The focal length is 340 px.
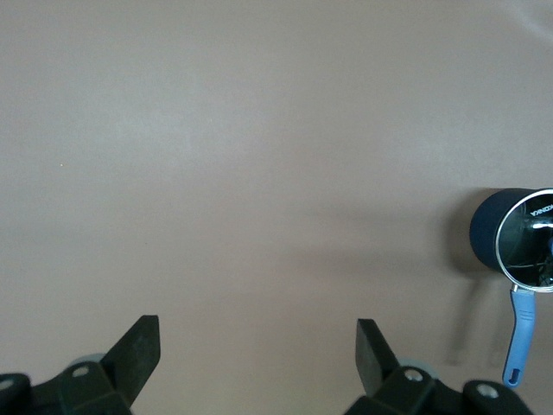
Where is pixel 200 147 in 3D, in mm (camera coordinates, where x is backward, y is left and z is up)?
(-606, 143, 115)

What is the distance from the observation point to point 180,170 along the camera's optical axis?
0.61 m

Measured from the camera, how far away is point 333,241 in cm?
63.0

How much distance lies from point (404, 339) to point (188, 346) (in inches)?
16.74

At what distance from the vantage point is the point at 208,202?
619mm

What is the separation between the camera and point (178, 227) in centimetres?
62.4

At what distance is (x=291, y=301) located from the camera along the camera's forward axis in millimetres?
644

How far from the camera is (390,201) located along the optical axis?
0.62m

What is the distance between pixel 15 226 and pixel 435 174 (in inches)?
30.94

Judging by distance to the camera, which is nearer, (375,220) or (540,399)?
(375,220)

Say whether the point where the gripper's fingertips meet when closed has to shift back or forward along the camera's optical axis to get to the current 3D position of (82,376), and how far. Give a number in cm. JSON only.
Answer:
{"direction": "back", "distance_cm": 6.1}

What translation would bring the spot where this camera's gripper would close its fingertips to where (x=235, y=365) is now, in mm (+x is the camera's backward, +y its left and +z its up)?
(-496, 76, -243)

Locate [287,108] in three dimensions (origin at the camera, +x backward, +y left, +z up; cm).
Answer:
(-59.8, -1.4, 18.3)

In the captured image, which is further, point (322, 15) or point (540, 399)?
point (540, 399)

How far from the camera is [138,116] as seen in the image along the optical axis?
598 mm

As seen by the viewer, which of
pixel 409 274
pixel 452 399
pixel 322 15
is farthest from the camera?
pixel 409 274

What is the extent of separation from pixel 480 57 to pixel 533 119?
15.0 cm

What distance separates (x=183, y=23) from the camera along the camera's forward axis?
0.58 metres

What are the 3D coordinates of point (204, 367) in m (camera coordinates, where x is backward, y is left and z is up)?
(-0.660, 0.148, -0.310)

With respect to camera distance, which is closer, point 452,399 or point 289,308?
point 452,399

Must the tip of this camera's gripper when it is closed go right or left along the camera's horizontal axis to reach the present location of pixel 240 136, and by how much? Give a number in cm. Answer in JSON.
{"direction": "left", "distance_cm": 5.9}

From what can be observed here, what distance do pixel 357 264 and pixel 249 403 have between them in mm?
357

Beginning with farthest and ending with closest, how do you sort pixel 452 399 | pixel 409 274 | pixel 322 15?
pixel 409 274 → pixel 322 15 → pixel 452 399

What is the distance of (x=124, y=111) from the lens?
597 mm

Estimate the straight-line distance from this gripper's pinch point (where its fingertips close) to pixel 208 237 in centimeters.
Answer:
47.9

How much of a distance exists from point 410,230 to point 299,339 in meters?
0.30

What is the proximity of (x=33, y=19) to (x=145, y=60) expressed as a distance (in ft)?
0.66
